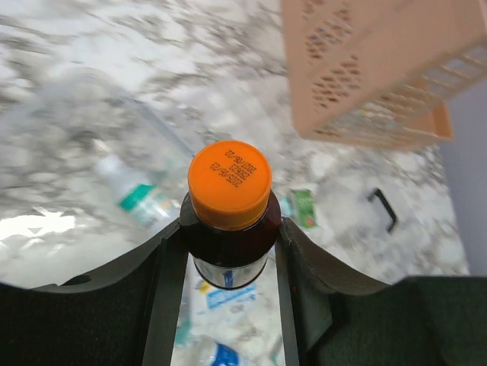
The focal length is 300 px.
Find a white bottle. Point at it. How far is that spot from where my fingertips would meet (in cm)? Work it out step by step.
Where the fingertips would meet: pixel (231, 224), depth ≈ 14.9 cm
White bottle: pixel (135, 194), depth ≈ 30.8 cm
Ahead = object depth − fingertip depth = 30.8 − 14.9 = 15.9 cm
Right of the fingertips ≈ -10.7 cm
Down from the fingertips ≈ -1.1 cm
Straight-line distance = √(ahead² + right² + down²) = √(15.9² + (-10.7)² + (-1.1)²) = 19.2 cm
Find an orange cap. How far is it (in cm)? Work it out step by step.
Pixel: (229, 175)
Edges: (229, 141), (229, 230)
Apparent span = 230 − 141 = 89 px
Physical span ≈ 3.2 cm
Depth = focal length × physical span / apparent span = 300 × 3.2 / 89 = 10.8 cm
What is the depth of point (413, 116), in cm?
43.8
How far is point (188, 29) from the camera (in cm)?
43.0
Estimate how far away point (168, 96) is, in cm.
39.5
